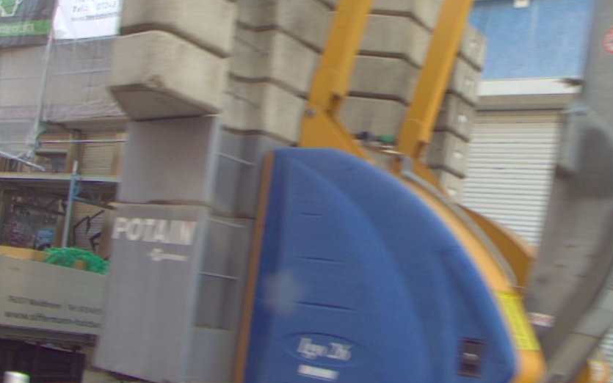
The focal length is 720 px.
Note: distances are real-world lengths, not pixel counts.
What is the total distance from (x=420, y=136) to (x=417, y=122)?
11cm

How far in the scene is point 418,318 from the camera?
3296 millimetres

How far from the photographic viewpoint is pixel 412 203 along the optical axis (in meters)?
3.48

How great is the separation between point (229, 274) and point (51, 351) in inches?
138

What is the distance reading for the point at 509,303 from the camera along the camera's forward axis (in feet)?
10.8

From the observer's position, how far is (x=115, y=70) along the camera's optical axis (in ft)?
12.4

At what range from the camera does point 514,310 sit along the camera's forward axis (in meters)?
3.38

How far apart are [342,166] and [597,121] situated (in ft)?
4.18

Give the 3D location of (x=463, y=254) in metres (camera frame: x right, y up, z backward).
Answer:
(0.72, -0.28, -3.28)

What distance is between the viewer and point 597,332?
11.7ft

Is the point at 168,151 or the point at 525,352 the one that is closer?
the point at 525,352

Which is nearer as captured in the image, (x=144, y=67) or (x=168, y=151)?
(x=144, y=67)

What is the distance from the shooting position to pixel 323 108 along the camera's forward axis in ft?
14.2

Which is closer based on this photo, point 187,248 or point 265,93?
point 187,248

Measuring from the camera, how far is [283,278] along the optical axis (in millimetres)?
3711

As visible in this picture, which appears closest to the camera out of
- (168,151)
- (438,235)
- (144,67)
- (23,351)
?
(438,235)

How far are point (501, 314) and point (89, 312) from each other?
13.9ft

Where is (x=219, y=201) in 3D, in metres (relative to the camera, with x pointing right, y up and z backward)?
(-0.48, -0.06, -4.15)

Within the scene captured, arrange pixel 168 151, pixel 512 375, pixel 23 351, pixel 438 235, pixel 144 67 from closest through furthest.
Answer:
pixel 512 375
pixel 438 235
pixel 144 67
pixel 168 151
pixel 23 351

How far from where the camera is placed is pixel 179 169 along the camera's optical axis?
158 inches

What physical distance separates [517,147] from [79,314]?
15.4 feet

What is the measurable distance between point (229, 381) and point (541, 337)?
5.55 ft

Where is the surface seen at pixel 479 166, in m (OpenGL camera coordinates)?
(1.90, 0.27, -7.99)
